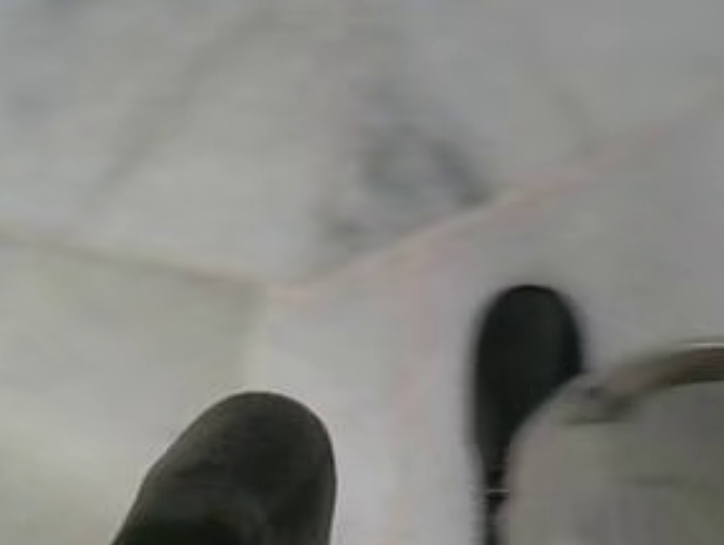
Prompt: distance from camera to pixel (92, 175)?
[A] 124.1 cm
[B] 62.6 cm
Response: B

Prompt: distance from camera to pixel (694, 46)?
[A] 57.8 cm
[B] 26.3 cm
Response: A

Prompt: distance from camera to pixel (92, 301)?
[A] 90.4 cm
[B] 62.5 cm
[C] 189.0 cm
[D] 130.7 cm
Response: B

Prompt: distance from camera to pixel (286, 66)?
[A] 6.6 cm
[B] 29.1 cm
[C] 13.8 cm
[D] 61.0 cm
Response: D

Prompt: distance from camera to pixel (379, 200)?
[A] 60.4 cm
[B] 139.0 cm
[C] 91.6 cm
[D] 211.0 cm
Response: A

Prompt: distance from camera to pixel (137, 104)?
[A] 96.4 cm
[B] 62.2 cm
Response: B

